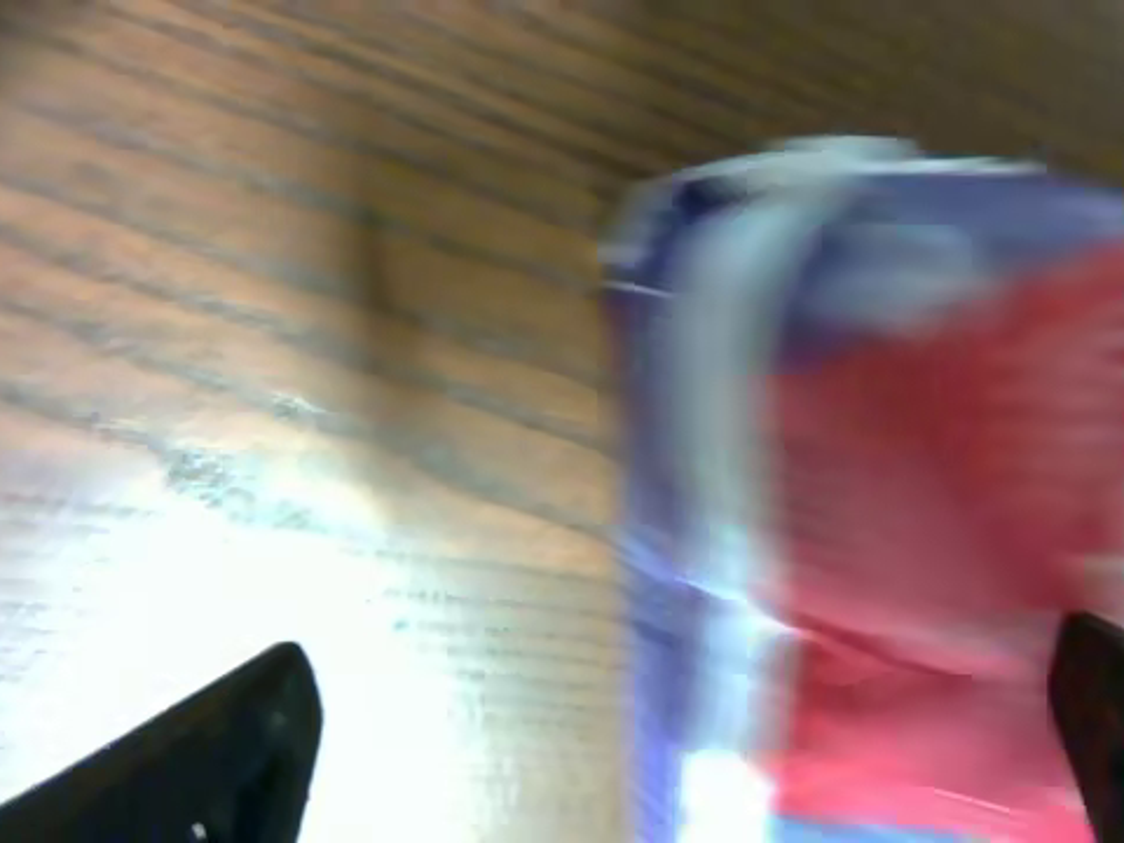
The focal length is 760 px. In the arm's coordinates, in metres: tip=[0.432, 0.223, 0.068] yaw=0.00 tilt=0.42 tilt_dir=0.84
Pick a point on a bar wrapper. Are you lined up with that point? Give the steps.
Bar wrapper: pixel (956, 436)
Going straight down, the gripper lands at: (568, 540)
Error right in the picture: about 0.094 m
Error up in the picture: about 0.020 m
Picture right, in the arm's axes = (cos(yaw), sin(yaw)) = (cos(0.00), sin(0.00)) = (1.000, 0.000)
Picture up, in the arm's axes = (-sin(yaw), cos(yaw)) = (0.000, 1.000)
Move = error right * picture right + error up * picture up = 0.094 * (1.000, 0.000) + 0.020 * (0.000, 1.000) = (0.094, 0.020) m
Goal = tip + move = (0.432, 0.223) + (0.094, 0.020) = (0.526, 0.243) m
Length of the move = sqrt(0.094^2 + 0.020^2) = 0.096 m
Lined up (within 0.02 m)? 0.096 >= 0.02, so no
